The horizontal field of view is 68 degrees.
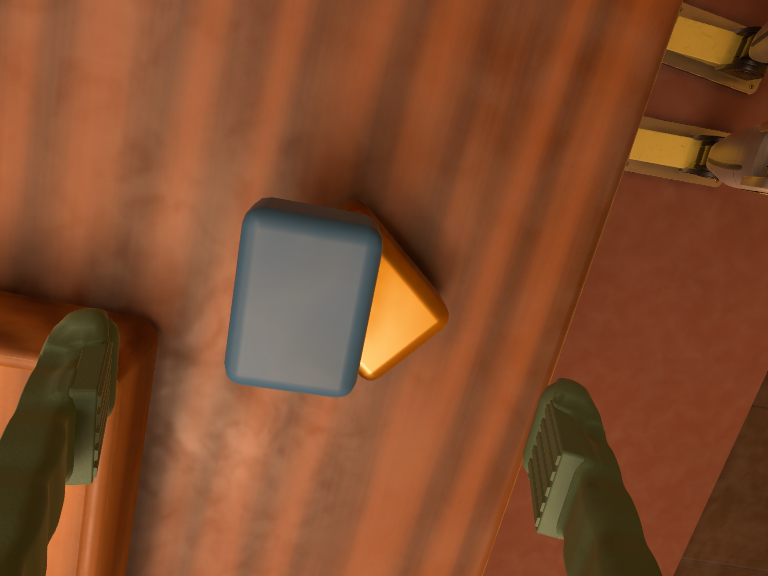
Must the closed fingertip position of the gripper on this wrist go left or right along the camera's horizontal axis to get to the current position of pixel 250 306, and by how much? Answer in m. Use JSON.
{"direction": "left", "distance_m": 0.050}

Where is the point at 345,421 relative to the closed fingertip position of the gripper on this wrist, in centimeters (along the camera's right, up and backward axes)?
(-1.3, -6.5, -23.8)

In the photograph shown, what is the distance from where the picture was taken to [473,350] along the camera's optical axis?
402 mm

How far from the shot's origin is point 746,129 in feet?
2.741

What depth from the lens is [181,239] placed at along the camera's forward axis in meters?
0.363

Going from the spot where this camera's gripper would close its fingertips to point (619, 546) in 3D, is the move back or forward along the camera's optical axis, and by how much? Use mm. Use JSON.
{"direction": "back", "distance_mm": 61}

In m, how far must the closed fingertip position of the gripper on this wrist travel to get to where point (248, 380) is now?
0.128

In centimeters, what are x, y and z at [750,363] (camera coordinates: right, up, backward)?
(83.4, -17.2, -128.6)

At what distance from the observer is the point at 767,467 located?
139.4 cm

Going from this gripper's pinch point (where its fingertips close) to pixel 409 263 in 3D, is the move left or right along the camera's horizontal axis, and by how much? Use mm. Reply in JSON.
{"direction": "right", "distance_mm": 30}

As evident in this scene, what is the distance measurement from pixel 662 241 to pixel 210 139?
3.556ft

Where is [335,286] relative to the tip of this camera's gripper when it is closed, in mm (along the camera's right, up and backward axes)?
(-9, 32, -103)

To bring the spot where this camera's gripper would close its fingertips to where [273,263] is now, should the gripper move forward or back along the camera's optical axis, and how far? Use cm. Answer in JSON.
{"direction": "forward", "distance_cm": 9.8}

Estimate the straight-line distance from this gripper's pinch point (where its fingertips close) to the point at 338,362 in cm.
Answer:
11.6

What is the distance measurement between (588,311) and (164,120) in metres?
1.057

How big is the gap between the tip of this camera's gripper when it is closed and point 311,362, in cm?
11.6

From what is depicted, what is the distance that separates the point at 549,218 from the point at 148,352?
27.5 cm

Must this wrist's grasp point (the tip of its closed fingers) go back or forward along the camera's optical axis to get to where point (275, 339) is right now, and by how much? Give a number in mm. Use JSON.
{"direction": "forward", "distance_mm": 109}

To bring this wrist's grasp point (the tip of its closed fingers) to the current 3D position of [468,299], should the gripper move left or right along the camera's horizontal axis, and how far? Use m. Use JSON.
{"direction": "right", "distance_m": 0.073}

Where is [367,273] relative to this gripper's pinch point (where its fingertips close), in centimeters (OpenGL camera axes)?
(0.7, 3.9, -10.4)
